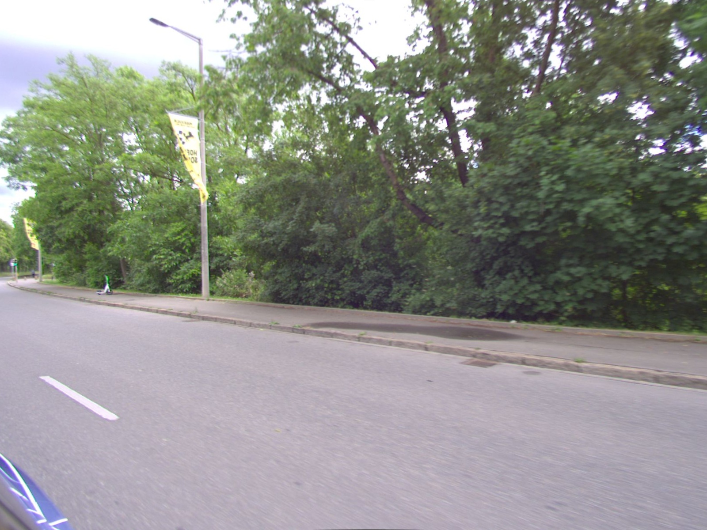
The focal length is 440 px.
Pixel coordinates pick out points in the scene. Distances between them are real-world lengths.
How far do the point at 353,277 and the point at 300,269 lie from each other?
6.36 feet

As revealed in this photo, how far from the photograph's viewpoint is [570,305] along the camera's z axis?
29.7 ft

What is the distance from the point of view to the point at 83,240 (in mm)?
34445

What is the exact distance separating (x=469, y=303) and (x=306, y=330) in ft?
13.6

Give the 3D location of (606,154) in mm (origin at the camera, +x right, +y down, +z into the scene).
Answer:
(4615, -1962, 7841)

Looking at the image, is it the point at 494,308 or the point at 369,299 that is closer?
the point at 494,308

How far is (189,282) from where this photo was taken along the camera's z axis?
21.8 metres

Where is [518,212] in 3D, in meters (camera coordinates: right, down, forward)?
(3.28, -1.01, 8.60)

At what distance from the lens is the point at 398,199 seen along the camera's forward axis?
13935 mm

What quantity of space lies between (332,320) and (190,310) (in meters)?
6.50

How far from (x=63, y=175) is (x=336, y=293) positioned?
79.4 ft

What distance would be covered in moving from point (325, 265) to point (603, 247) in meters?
8.37

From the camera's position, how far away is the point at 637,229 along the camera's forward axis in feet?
26.7

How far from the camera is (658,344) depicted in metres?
6.79

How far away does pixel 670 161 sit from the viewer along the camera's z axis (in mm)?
8229

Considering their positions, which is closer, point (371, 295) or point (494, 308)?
point (494, 308)

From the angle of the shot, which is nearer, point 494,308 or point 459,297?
point 494,308

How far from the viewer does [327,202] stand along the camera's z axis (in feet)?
42.6

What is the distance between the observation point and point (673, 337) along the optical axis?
7.26m

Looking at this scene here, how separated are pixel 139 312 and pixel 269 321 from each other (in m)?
7.59

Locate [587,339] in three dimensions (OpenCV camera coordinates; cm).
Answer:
(408, 126, 753)

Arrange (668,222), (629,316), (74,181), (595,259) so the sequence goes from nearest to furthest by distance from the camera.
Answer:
(668,222) < (595,259) < (629,316) < (74,181)

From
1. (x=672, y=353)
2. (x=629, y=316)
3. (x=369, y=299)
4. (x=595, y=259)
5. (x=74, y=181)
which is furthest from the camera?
(x=74, y=181)
